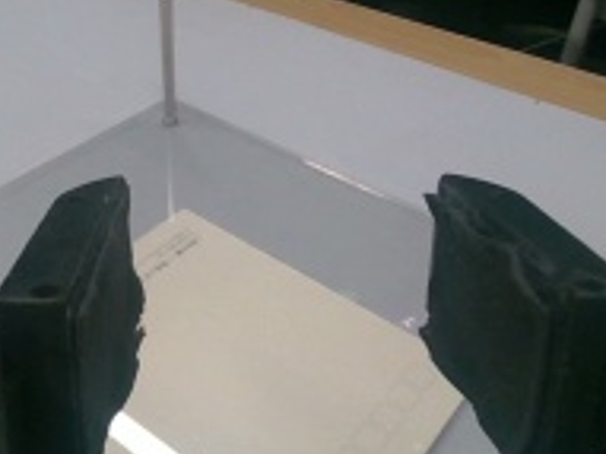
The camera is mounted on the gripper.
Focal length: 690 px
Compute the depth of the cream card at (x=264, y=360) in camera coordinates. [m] Its depth is about 0.235 metres.
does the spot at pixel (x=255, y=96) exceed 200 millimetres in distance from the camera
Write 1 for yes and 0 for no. 1
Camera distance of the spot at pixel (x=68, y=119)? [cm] 34.0 centimetres or so.
